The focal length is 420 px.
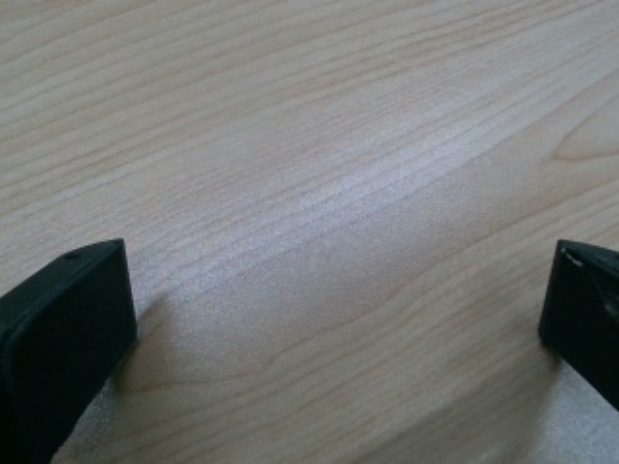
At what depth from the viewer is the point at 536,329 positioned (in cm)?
11.3

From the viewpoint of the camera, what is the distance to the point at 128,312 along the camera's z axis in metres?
0.09

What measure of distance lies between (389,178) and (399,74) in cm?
4.0

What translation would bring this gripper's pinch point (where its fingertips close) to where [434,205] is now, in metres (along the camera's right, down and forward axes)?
(0.031, -0.015, 0.011)

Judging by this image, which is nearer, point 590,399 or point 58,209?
point 590,399

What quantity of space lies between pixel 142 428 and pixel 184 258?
0.143 feet

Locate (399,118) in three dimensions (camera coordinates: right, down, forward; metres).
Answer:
(0.029, -0.036, 0.136)

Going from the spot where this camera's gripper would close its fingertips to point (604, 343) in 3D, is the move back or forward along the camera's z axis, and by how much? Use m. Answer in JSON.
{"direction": "back", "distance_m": 0.036}

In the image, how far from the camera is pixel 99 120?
130 millimetres

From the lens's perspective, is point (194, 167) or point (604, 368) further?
point (194, 167)

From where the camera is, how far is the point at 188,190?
12.3 cm

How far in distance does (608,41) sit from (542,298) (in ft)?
0.33

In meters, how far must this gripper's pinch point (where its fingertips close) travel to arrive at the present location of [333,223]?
0.01

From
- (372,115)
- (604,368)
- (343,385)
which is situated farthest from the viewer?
(372,115)

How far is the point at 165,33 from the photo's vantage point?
146 millimetres

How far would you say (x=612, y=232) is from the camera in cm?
12.4

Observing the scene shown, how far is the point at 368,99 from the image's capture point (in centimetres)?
13.8

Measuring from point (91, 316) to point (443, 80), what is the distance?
12.6 cm

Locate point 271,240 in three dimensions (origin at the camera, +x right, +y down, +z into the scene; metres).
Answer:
(-0.011, 0.002, 0.118)

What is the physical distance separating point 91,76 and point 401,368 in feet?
0.43

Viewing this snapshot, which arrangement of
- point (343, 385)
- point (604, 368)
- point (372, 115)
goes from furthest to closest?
point (372, 115) > point (343, 385) > point (604, 368)

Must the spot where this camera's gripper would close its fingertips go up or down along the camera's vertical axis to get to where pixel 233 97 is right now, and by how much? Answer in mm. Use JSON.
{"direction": "up", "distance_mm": 51}

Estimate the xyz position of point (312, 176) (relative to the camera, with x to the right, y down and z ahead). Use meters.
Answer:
(0.001, -0.017, 0.126)

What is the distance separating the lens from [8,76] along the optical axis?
0.14m

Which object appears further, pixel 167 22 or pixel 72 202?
pixel 167 22

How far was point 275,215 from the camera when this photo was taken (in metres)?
0.12

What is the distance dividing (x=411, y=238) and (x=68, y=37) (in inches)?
5.32
